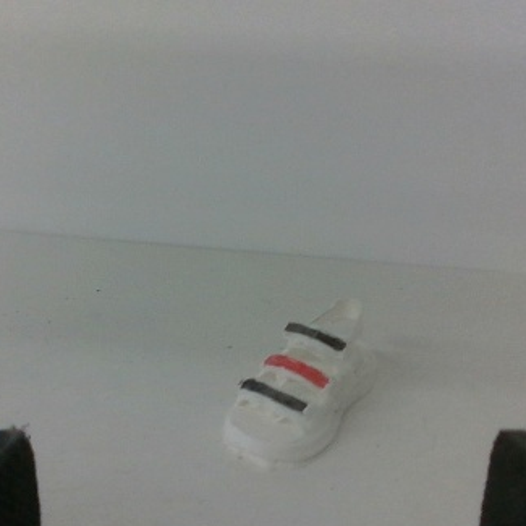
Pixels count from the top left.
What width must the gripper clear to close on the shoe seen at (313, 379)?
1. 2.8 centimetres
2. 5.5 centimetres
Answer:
2. 5.5 centimetres
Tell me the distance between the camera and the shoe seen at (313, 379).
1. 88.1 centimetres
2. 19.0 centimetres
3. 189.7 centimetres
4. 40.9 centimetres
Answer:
4. 40.9 centimetres
